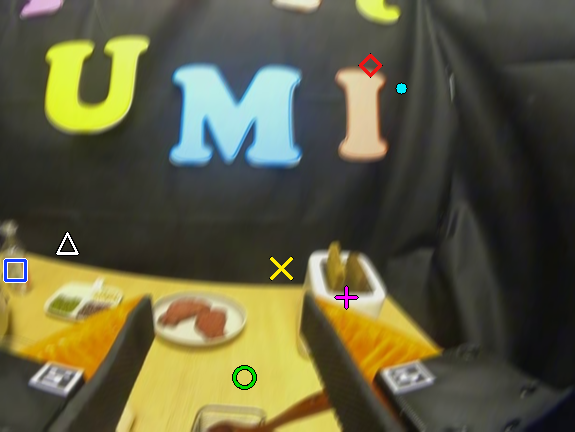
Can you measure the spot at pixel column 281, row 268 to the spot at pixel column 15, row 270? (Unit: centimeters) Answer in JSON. {"value_cm": 74.4}
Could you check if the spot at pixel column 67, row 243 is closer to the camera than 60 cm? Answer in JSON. {"value": false}
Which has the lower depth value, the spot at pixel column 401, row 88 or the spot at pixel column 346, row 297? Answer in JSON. {"value": "spot at pixel column 346, row 297"}
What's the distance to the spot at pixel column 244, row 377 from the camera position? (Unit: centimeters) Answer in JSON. {"value_cm": 44.9}
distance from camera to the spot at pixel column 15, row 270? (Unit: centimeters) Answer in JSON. {"value_cm": 47.9}
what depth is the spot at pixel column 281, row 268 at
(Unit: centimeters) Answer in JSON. {"value_cm": 93.9}
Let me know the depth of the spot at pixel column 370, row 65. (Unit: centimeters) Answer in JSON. {"value_cm": 87.0}
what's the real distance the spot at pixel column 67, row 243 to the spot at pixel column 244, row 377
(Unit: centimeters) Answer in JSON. {"value_cm": 71.8}
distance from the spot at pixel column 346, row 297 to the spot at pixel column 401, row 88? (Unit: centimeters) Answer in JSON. {"value_cm": 82.9}
